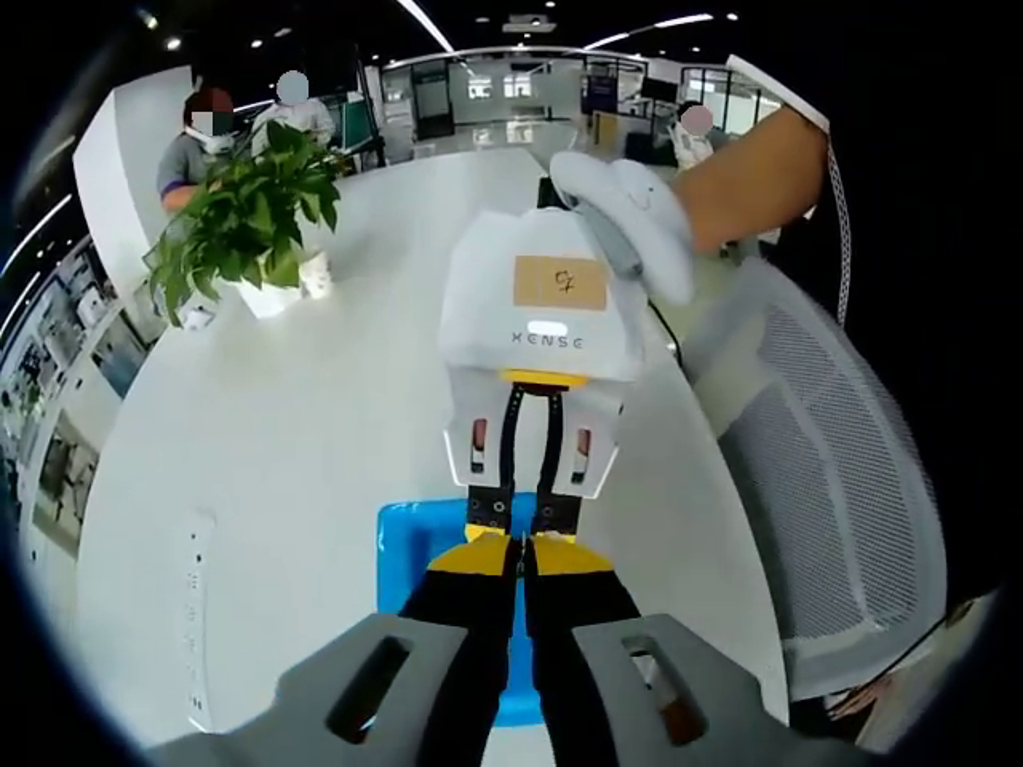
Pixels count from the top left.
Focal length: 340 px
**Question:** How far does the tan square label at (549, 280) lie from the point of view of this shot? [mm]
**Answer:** Depth: 89 millimeters.

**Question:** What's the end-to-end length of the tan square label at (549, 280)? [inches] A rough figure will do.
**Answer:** That's around 1 inch.

